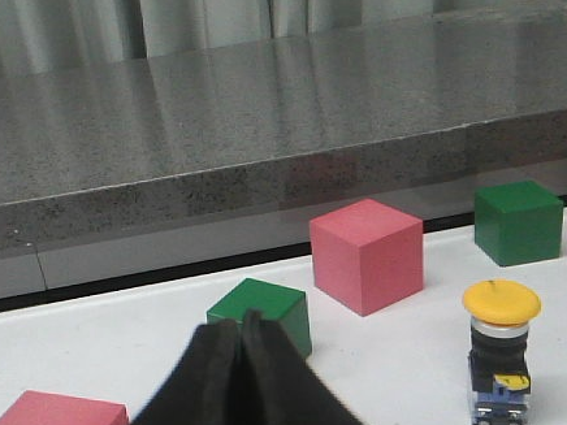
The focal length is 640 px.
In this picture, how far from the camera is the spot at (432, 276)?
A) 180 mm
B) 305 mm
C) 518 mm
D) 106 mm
C
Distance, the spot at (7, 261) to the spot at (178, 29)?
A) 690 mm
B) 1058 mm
A
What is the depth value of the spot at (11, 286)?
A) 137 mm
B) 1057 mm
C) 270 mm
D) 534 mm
D
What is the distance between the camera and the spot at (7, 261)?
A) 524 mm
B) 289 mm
A
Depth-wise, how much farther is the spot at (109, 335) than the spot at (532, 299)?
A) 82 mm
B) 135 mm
B
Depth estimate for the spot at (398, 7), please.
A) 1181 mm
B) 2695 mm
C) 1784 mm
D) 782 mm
A
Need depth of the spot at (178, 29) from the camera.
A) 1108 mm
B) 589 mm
A
